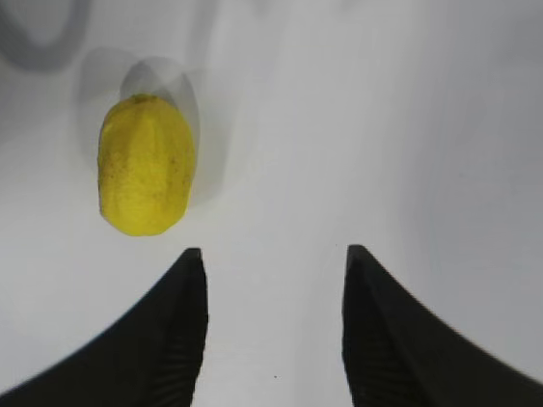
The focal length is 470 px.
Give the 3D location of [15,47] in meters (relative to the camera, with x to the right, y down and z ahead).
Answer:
(-0.140, -0.085, 0.259)

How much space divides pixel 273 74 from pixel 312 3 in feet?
0.145

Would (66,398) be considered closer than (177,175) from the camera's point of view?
Yes

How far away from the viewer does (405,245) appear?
274 millimetres

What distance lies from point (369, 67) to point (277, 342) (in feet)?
0.548

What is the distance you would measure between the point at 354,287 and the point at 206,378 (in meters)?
0.208

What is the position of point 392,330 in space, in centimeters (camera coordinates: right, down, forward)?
(2.1, 2.2, 8.2)

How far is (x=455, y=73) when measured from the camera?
261mm

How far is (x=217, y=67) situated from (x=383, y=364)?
0.210 m

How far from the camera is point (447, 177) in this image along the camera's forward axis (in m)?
0.269

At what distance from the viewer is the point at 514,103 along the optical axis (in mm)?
264

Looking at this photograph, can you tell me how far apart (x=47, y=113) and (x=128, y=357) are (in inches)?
8.96

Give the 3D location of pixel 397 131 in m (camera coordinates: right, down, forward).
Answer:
(0.071, -0.041, 0.265)

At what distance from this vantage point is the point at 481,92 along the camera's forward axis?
263 millimetres

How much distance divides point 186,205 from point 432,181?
138 mm

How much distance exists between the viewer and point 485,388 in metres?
0.065

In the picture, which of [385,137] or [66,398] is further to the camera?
[385,137]

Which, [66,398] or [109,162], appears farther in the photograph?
[109,162]

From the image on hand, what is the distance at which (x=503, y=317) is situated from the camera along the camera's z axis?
0.919 ft

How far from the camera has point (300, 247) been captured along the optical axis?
10.79 inches

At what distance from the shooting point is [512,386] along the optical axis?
0.216 ft
